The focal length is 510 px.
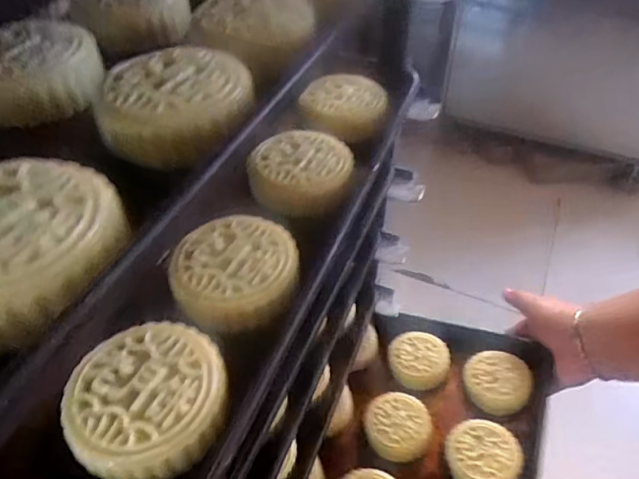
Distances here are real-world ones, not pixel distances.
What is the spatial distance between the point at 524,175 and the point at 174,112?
1.447 m

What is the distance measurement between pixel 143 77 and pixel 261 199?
0.446 ft

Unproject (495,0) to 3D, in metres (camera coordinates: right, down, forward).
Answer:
(0.693, -0.944, 2.004)

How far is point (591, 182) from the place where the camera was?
1496mm

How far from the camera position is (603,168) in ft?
4.890

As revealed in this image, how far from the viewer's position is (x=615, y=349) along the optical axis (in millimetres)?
454

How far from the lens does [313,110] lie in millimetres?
403

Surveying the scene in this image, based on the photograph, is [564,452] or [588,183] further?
[588,183]

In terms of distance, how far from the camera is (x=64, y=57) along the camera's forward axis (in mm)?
256

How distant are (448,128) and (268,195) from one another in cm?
133.9

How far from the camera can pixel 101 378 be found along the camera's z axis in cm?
23.0

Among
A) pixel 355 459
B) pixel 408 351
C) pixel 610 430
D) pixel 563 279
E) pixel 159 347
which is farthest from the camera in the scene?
pixel 563 279

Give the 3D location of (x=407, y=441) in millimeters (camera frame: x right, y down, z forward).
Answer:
(94, 217, 545)

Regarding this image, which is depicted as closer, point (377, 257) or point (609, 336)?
point (609, 336)

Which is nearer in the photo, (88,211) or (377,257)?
(88,211)

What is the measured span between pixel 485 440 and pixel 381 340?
0.576ft

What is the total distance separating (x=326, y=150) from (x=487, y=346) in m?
0.395

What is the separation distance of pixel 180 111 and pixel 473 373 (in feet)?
1.615

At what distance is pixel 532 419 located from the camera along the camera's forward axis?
0.562 meters

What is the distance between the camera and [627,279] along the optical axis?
1.657 metres

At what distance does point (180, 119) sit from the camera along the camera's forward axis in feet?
0.699

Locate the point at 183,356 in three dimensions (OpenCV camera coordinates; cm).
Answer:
(-6.3, 5.5, 23.7)

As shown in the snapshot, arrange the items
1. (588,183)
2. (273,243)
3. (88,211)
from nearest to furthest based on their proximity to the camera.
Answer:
1. (88,211)
2. (273,243)
3. (588,183)
